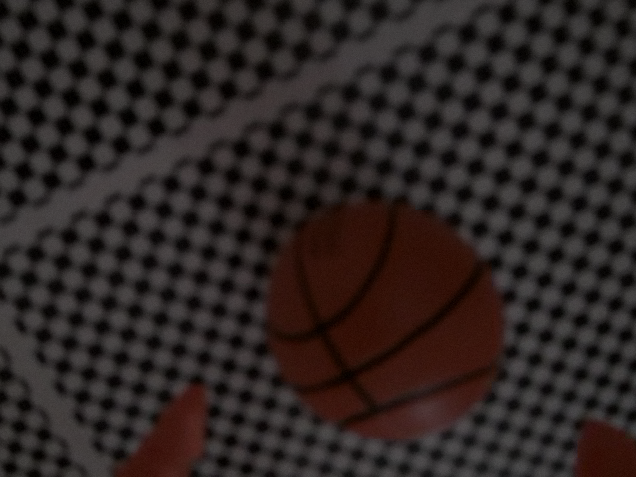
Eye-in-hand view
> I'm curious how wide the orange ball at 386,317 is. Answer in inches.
2.0 inches
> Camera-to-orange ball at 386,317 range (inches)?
3.2 inches
